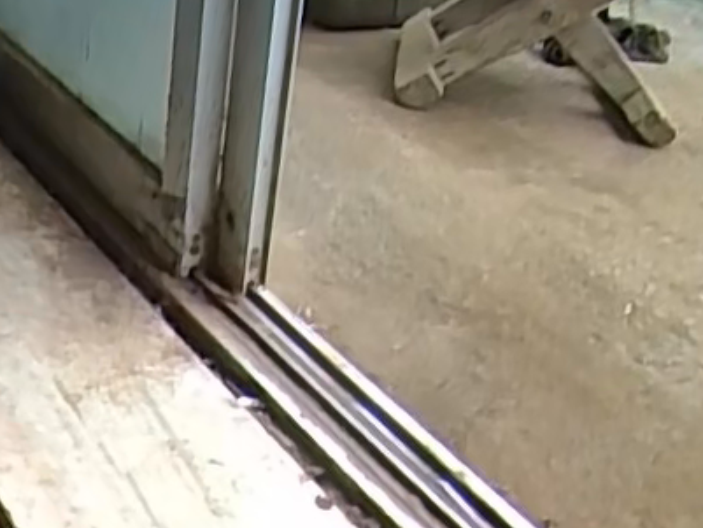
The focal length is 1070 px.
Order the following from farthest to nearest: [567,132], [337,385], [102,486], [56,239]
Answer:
[567,132], [56,239], [337,385], [102,486]

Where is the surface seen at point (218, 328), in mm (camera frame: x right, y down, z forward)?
(-102, 49, 813)

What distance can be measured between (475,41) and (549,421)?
481mm

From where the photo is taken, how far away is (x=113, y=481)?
66.7 cm

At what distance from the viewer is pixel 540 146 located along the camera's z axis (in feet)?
3.519

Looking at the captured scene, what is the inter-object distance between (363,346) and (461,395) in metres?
0.094

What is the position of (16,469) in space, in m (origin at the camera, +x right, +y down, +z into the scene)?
(-0.209, 0.128, 0.664)

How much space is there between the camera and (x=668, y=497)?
2.278ft

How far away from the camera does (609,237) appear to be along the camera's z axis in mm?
902

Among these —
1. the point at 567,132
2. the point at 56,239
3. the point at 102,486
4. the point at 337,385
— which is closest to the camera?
the point at 102,486

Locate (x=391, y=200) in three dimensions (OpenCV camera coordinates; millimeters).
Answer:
(36, -56, 945)

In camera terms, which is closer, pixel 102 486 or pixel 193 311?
pixel 102 486

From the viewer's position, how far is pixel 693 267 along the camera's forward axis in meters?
0.886

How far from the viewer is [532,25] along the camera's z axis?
1.076 meters

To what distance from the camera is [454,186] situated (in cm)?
95.3

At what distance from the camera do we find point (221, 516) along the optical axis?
65.6cm

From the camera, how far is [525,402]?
30.30 inches

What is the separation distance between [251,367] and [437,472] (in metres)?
0.162

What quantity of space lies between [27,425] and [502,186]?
0.474 m

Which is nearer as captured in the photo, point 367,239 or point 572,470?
point 572,470

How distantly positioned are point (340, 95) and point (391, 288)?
26.6 cm

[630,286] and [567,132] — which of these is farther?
[567,132]

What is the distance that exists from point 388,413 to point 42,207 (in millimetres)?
388
